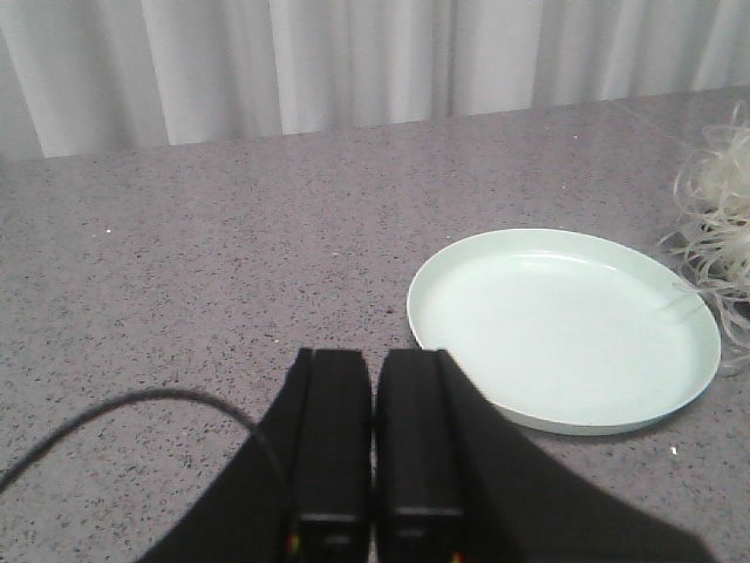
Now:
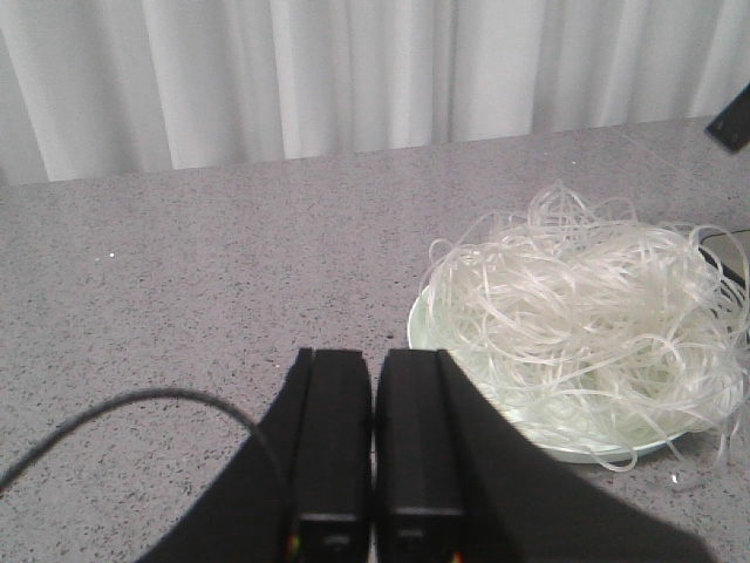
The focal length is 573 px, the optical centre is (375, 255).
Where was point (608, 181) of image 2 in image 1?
[610, 155]
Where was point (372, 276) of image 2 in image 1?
[371, 251]
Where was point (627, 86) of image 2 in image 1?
[630, 58]
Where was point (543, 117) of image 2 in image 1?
[544, 91]
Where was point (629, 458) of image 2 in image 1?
[630, 429]
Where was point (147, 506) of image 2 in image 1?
[147, 479]
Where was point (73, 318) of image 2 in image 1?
[70, 294]
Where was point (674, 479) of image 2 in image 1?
[674, 450]
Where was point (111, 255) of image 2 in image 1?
[108, 231]
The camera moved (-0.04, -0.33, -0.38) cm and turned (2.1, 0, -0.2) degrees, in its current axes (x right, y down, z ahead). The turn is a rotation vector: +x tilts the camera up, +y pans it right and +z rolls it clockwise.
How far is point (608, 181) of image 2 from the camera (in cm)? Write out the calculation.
Match in image 1: (610, 155)
Lens distortion: small
Corrected for the turn = (610, 155) rotated by (-2.1, 0, 0.2) degrees = (609, 177)
Shift in y = 177 − 181 = -4 px, too small to triangulate
Estimated depth ≈ 63.3 cm
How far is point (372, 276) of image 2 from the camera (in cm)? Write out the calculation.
Match in image 1: (371, 251)
Lens distortion: small
Corrected for the turn = (371, 251) rotated by (-2.1, 0, 0.2) degrees = (371, 272)
Shift in y = 272 − 276 = -4 px, too small to triangulate
Estimated depth ≈ 46.7 cm
